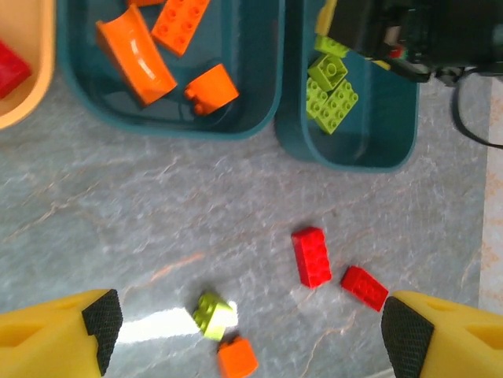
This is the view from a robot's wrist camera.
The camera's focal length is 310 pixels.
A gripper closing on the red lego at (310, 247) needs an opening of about 3.6 cm.
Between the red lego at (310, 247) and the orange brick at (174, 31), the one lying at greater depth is the red lego.
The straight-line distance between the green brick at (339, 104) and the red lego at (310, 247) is 17.1 cm.
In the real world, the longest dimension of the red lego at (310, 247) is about 6.7 cm.
